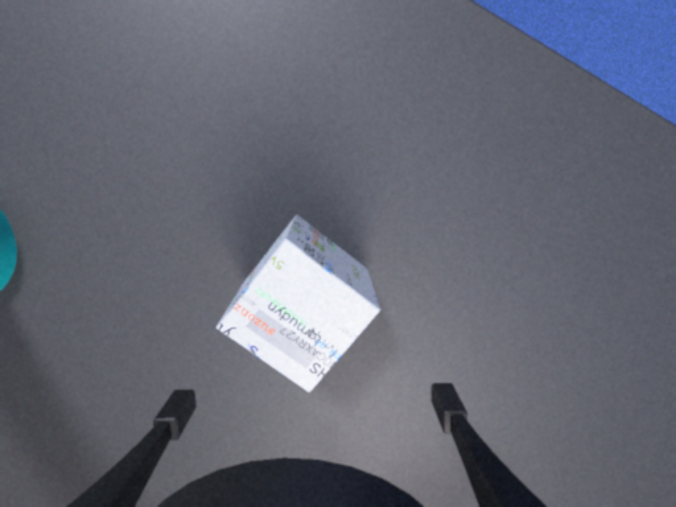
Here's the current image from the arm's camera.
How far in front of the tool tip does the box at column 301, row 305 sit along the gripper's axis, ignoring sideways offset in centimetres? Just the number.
7.6
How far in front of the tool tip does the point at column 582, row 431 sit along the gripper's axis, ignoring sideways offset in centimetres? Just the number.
16.6
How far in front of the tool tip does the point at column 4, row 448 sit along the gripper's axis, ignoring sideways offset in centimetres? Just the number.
15.8
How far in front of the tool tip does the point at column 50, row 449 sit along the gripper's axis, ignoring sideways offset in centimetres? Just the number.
15.9
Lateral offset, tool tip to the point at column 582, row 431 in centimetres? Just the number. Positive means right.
+20.2
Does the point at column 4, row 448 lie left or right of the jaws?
left
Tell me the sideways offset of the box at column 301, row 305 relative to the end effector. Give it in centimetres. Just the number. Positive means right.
-1.0
